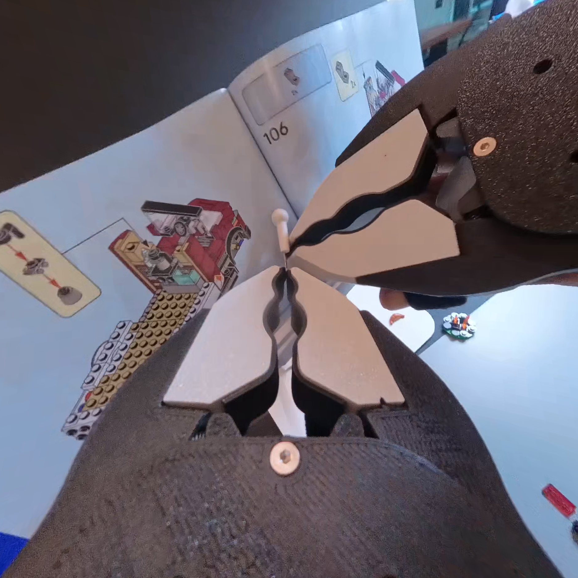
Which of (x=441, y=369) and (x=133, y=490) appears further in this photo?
(x=441, y=369)

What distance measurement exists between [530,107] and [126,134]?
5.85 inches

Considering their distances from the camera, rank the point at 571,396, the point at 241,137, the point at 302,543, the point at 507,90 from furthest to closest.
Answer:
the point at 571,396 > the point at 241,137 > the point at 507,90 > the point at 302,543

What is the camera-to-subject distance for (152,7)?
10.6 centimetres

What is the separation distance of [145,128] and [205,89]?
0.037 meters

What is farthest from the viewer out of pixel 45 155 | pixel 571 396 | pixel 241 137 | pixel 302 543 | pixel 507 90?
pixel 571 396

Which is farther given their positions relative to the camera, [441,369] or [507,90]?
[441,369]

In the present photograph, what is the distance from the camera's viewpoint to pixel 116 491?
0.045m

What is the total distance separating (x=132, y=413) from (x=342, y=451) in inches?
1.98

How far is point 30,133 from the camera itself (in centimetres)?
9.5

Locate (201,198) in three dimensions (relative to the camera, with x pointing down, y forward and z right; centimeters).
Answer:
(-4.6, 12.5, -4.4)

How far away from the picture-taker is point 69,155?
10.1cm

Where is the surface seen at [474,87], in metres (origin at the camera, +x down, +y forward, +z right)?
(-0.068, 0.084, 0.062)

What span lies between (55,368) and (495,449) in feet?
1.035

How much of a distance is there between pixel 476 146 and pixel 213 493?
119 millimetres

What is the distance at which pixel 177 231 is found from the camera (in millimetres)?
123

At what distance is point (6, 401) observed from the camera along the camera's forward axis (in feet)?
0.321

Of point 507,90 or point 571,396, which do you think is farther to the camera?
point 571,396

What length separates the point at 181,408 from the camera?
6.3cm

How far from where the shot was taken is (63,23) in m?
0.094

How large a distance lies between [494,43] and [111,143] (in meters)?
0.147

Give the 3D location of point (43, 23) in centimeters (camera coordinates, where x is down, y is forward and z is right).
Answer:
(-10.0, 9.2, -9.2)

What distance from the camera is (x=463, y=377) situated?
0.854 ft
